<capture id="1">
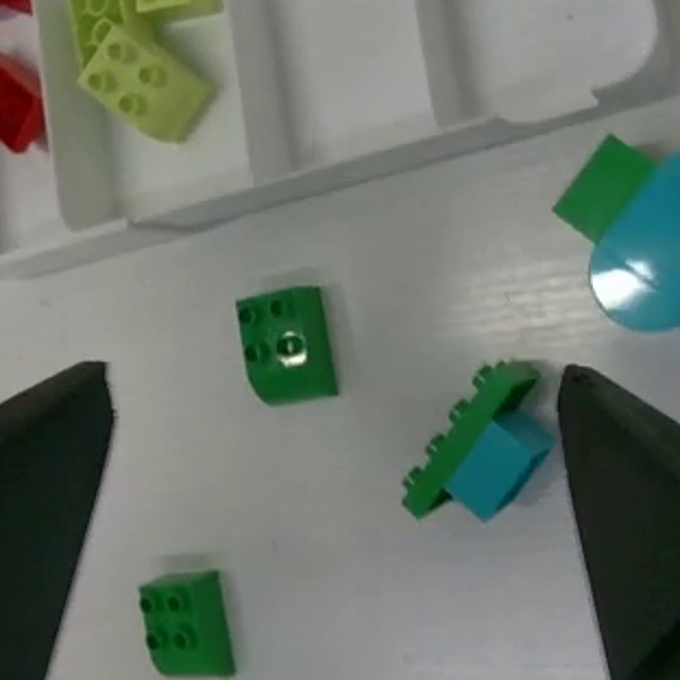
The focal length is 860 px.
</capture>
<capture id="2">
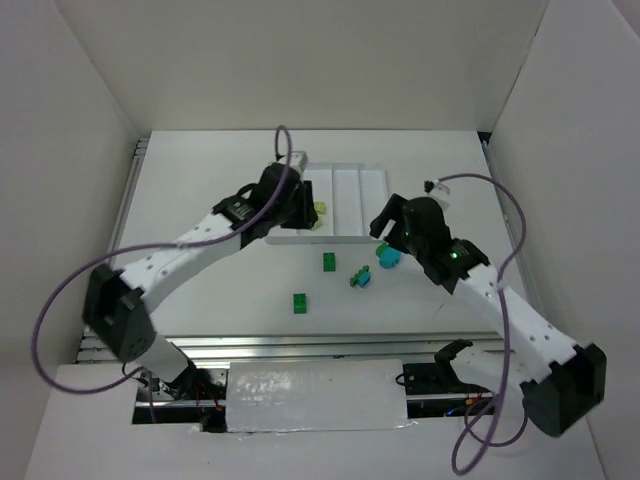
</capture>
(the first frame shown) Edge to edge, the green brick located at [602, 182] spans 1.8 cm.
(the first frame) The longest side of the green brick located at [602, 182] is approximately 3.2 cm.
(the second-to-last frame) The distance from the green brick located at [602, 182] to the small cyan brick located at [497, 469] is 10.4 cm.
